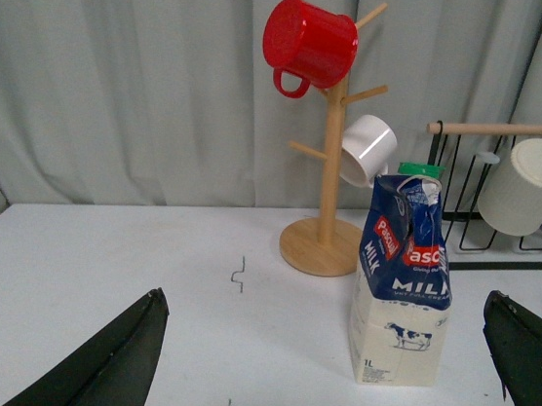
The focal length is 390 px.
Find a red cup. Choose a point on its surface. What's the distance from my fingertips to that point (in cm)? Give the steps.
Where the fingertips would meet: at (316, 293), depth ≈ 10.2 cm
Red cup: at (309, 42), depth ≈ 34.9 cm
Forward = object depth − fingertip depth = 34.9 − 10.2 = 24.7 cm
Right of the fingertips ≈ 1.5 cm
Down from the fingertips ≈ -17.4 cm
Distance = √(forward² + right² + down²) = √(24.7² + 1.5² + (-17.4)²) = 30.3 cm
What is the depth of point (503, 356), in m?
0.09
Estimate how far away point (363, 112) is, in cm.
51.8
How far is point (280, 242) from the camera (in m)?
0.53
